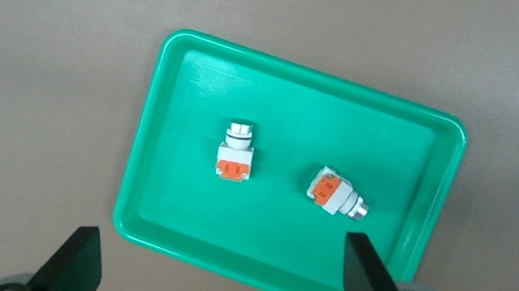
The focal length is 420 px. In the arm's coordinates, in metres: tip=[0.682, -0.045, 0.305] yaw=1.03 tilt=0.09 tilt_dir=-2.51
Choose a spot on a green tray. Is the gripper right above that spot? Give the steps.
Green tray: at (256, 232)
Spot straight below the gripper: (264, 140)
Gap right in the picture ≈ -0.011 m
Gap up in the picture ≈ -0.110 m
Picture right, in the arm's axes = (cos(yaw), sin(yaw)) = (cos(1.03), sin(1.03)) = (0.515, 0.857)
Picture up, in the arm's axes = (-sin(yaw), cos(yaw)) = (-0.857, 0.515)
Move = gap right × picture right + gap up × picture up = -0.011 × (0.515, 0.857) + (-0.110) × (-0.857, 0.515) = (0.089, -0.066) m
Target = tip + move = (0.682, -0.045) + (0.089, -0.066) = (0.771, -0.111) m
Length of the move = √(0.089² + (-0.066)²) = 0.111 m
Lined up (within 0.02 m)? 0.111 ≥ 0.02, so no
